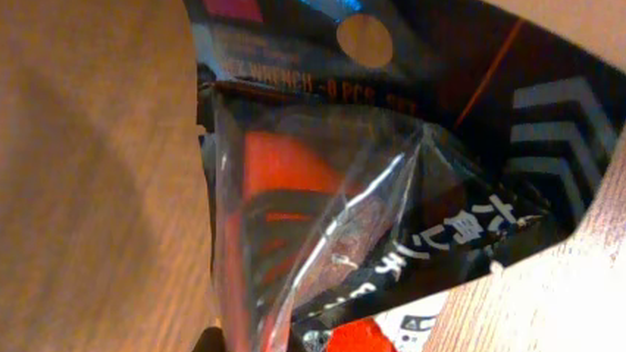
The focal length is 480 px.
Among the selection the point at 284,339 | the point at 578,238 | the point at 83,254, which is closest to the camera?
the point at 284,339

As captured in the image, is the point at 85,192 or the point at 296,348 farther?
the point at 85,192

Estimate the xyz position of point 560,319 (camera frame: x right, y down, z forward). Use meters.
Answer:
(0.100, 0.058, 0.208)

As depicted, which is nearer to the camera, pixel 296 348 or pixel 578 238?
pixel 296 348

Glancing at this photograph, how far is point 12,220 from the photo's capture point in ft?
0.618

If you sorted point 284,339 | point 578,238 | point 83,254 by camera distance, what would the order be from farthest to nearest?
point 578,238 > point 83,254 > point 284,339

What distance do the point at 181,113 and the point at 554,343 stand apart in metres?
0.181

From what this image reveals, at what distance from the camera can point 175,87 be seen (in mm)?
200

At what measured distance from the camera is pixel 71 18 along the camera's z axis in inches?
7.77

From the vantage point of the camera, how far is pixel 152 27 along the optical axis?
0.658ft

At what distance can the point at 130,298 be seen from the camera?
19.1 centimetres

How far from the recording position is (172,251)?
194 mm

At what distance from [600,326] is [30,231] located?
0.240m

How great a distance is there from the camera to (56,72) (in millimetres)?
195

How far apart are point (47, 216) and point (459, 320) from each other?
0.178 m

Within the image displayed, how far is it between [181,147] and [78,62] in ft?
0.195

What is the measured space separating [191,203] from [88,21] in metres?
0.093

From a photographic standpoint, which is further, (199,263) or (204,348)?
(199,263)

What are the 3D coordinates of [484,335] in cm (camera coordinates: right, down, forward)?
(6.9, 6.5, 20.5)

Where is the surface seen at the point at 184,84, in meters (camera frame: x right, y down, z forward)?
(-0.055, -0.040, 0.200)

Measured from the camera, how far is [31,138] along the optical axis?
192mm

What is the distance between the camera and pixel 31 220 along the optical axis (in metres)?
0.189

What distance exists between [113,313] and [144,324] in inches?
0.55
